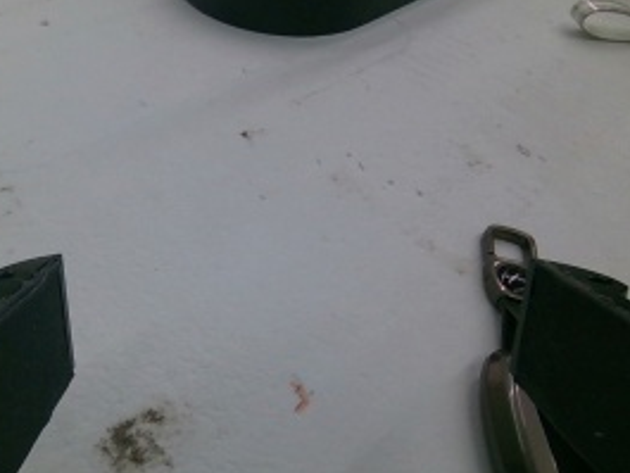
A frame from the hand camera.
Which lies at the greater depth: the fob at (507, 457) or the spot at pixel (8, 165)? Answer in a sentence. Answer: For the fob at (507, 457) versus the spot at pixel (8, 165), the deeper object is the spot at pixel (8, 165).
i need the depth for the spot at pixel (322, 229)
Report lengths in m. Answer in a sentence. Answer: Along the camera's viewing axis, the spot at pixel (322, 229) is 0.224 m out.
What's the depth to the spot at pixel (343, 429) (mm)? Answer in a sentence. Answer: Along the camera's viewing axis, the spot at pixel (343, 429) is 168 mm out.
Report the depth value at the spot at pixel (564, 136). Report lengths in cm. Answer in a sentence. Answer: The camera sees the spot at pixel (564, 136) at a depth of 30.4 cm.
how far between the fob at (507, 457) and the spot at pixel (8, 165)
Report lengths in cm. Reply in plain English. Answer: Straight-line distance, the fob at (507, 457) to the spot at pixel (8, 165): 22.4 cm.
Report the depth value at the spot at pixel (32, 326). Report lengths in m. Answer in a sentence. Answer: The camera sees the spot at pixel (32, 326) at a depth of 0.078 m.
